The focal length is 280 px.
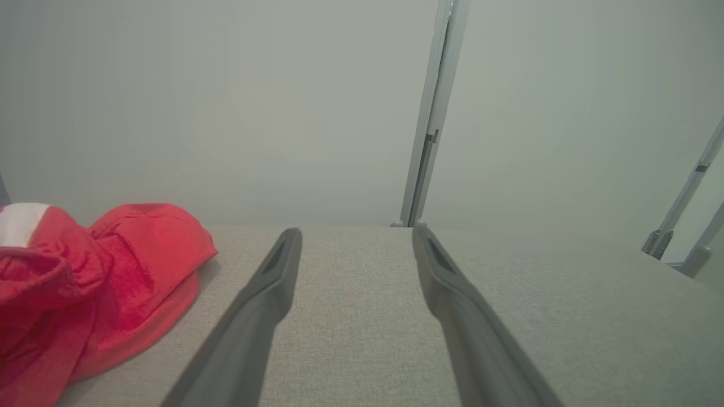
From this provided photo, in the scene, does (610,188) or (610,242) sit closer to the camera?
(610,242)

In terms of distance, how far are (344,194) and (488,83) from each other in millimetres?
448

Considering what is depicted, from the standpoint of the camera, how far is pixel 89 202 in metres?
0.608

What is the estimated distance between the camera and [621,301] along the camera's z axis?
14.15 inches

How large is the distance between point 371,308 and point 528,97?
2.302ft

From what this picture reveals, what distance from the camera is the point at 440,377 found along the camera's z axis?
0.230 metres

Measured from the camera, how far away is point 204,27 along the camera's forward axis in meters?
0.520

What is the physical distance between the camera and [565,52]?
65.5cm

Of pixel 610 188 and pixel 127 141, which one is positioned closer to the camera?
pixel 127 141

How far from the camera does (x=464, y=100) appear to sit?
680 mm

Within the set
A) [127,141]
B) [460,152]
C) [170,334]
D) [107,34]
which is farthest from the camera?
[460,152]

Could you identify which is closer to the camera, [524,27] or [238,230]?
[238,230]

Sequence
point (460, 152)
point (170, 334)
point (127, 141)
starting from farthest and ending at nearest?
point (460, 152) → point (127, 141) → point (170, 334)

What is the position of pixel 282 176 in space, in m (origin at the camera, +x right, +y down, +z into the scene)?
(-0.194, -0.095, 0.670)

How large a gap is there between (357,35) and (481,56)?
0.299 metres

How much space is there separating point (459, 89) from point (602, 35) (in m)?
0.381

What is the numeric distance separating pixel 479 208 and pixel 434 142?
0.251 meters

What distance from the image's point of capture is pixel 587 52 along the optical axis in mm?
661

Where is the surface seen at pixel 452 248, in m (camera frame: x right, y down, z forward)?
(0.139, 0.050, 0.426)

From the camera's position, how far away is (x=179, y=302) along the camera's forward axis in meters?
0.247

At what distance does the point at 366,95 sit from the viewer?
628mm

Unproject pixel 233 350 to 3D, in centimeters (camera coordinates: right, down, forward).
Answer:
(-2.9, 3.0, 6.1)

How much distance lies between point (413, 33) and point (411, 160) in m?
0.281
